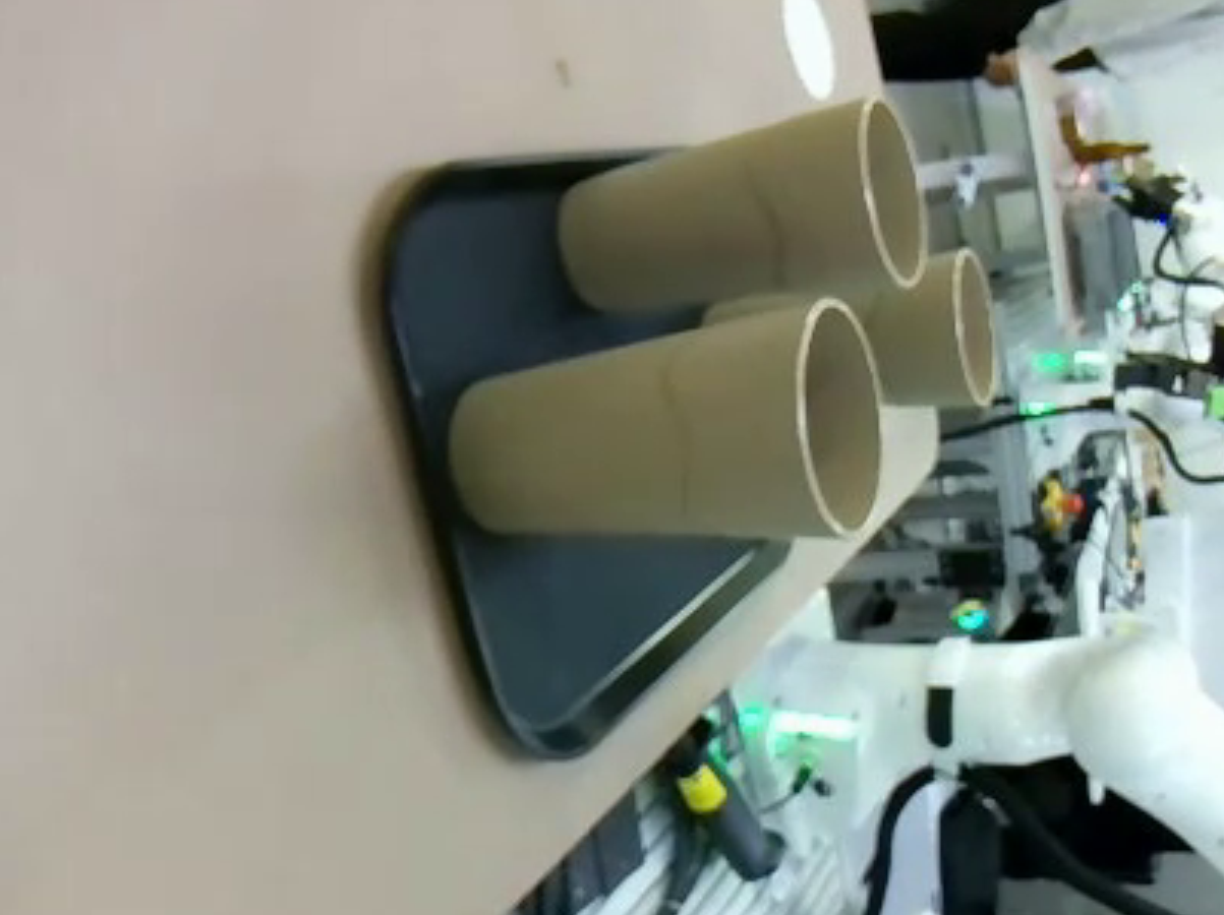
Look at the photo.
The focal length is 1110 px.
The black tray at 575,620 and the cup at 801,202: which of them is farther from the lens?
black tray
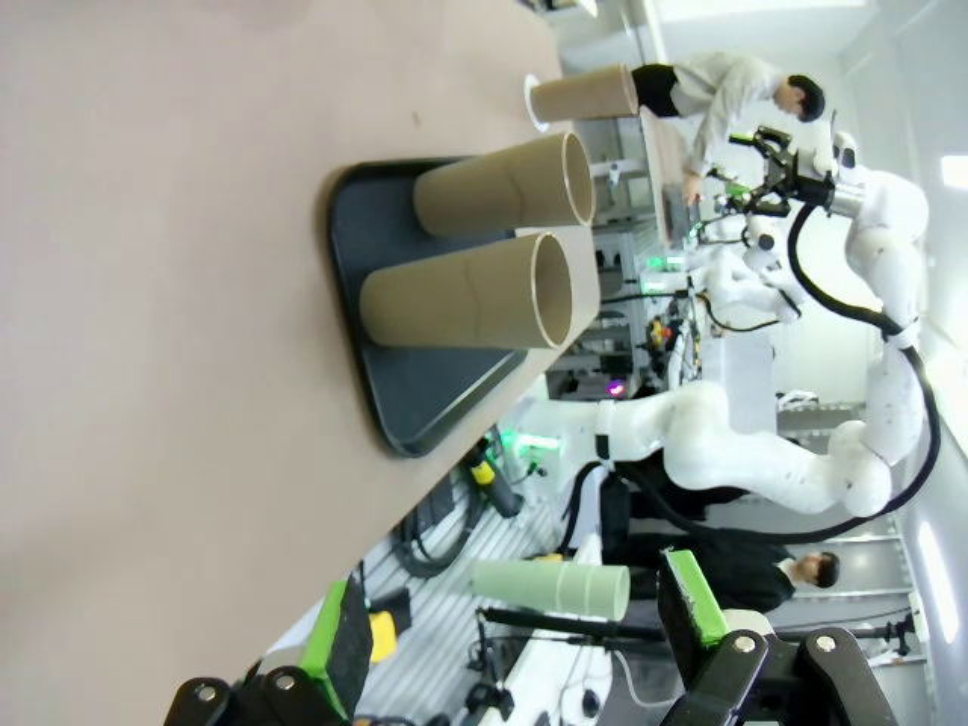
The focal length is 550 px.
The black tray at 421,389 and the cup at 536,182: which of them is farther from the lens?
black tray
